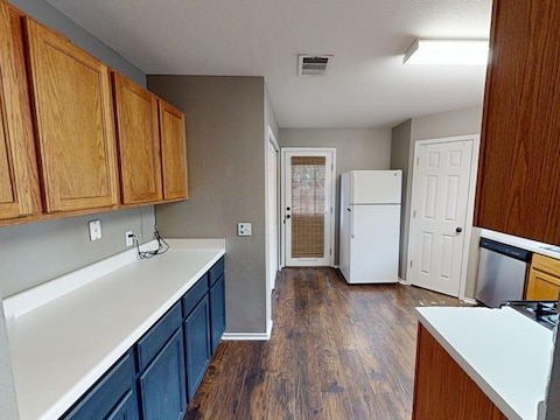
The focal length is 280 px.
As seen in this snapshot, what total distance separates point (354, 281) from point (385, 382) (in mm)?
1854

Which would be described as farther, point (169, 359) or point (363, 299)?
point (363, 299)

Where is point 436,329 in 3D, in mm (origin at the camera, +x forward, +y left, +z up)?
(1067, -635, -481)

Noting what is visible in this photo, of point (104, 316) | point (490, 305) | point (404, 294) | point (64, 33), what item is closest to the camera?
point (104, 316)

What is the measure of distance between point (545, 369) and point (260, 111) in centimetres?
224

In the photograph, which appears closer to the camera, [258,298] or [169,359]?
[169,359]

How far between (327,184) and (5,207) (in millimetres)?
3829

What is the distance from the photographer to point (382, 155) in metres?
4.34

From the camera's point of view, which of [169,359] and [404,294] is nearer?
[169,359]

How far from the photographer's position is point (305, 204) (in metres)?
4.44

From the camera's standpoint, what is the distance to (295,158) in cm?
437

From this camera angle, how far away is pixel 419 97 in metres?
2.76

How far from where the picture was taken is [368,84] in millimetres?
2447

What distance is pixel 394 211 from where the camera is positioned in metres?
3.67

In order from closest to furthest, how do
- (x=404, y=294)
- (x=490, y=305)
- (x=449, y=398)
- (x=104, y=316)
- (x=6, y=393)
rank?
(x=6, y=393)
(x=449, y=398)
(x=104, y=316)
(x=490, y=305)
(x=404, y=294)

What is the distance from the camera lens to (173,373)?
1.47m

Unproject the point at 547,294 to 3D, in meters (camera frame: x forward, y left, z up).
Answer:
(2.18, -2.27, -0.71)

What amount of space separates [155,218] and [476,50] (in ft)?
8.88

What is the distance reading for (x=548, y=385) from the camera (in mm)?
481

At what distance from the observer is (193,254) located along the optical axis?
229 cm

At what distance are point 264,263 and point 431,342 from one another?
1.54 m

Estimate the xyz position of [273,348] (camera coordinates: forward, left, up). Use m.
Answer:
(2.42, 0.04, -1.21)

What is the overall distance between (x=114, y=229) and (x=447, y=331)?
204cm
